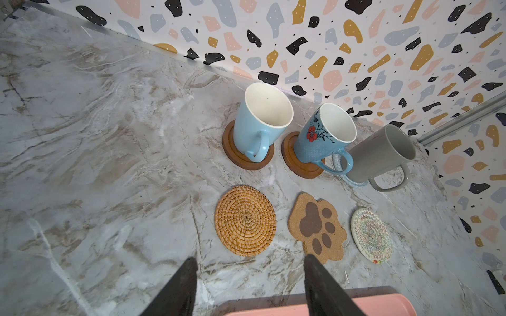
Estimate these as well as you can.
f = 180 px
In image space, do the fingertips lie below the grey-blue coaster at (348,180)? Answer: yes
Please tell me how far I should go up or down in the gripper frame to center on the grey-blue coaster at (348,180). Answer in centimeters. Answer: down 13.4
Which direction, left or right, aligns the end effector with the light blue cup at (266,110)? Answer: right
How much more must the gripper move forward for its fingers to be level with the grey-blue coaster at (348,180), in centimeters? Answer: 29.6
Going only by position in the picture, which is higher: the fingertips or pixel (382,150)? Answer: pixel (382,150)
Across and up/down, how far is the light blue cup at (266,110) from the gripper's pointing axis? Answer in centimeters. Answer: right 2.8; up 2.7
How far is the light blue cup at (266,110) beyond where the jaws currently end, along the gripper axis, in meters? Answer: 0.256
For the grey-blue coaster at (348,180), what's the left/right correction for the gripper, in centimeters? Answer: right 23.4
